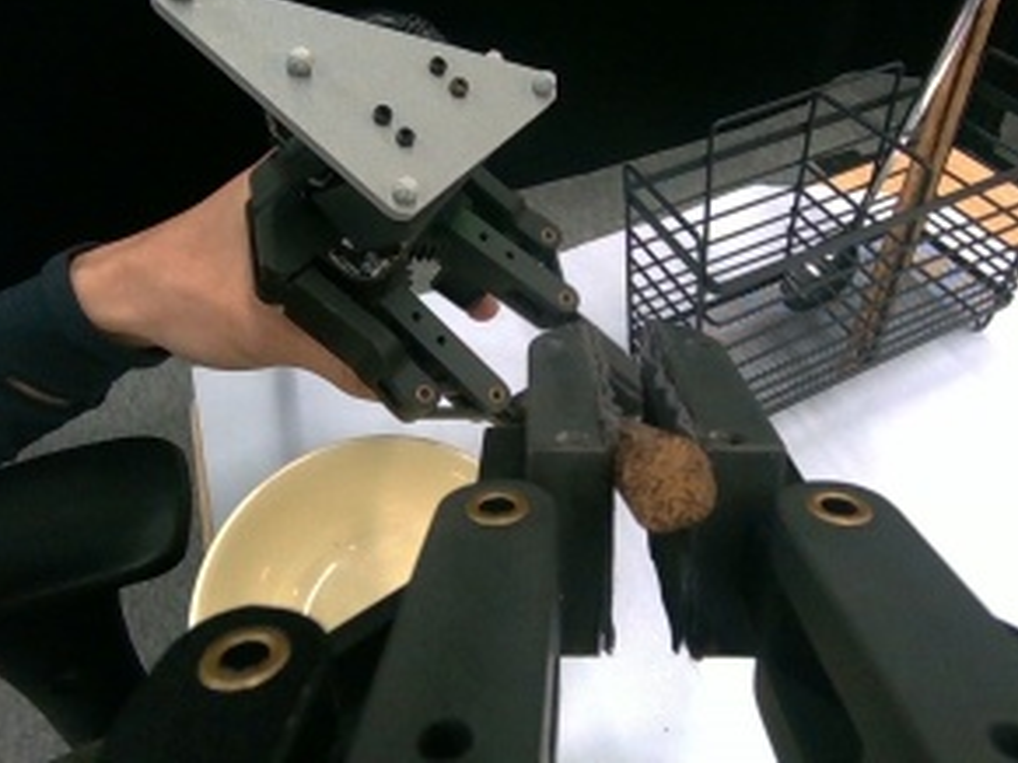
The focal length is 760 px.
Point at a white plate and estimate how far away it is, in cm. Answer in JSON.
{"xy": [320, 544], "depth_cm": 29.7}
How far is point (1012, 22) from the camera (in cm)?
135.9
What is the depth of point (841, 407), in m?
0.410
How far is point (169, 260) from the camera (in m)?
0.255
